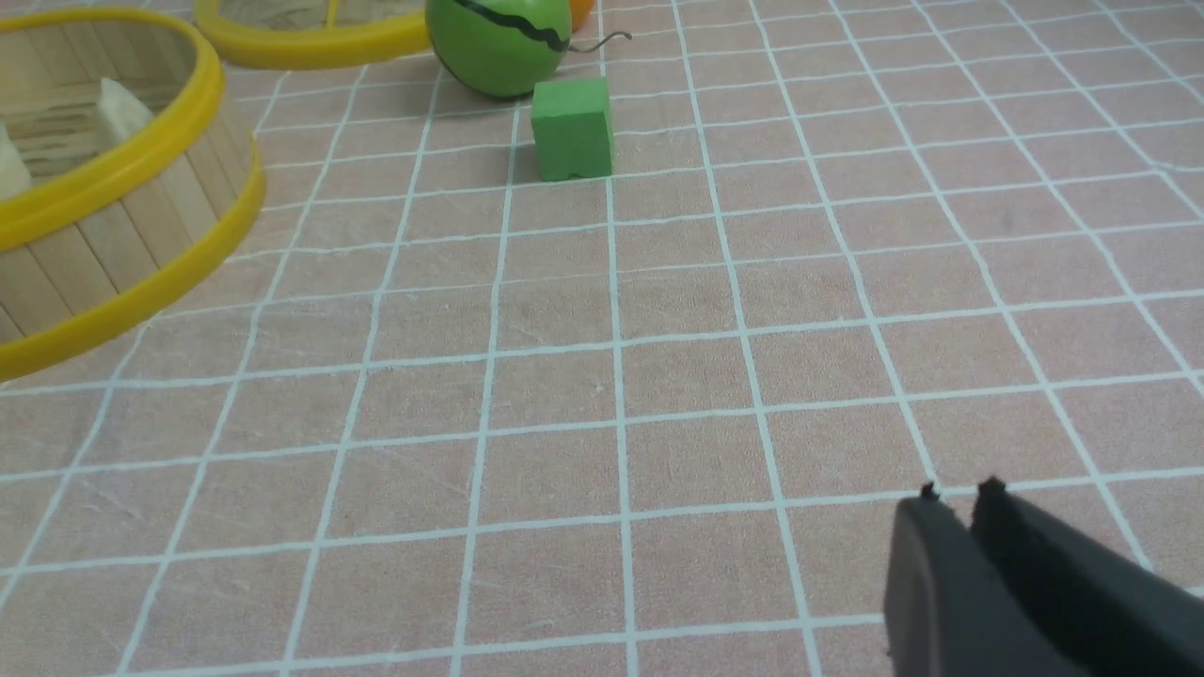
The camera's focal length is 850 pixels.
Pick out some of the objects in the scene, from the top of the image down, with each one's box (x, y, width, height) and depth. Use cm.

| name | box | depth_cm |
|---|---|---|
| yellow rimmed wooden basket | [0, 8, 265, 373] | 33.1 |
| green cube block | [531, 77, 82, 104] | 38.7 |
| white object | [95, 78, 60, 75] | 37.9 |
| white object | [0, 123, 33, 77] | 36.3 |

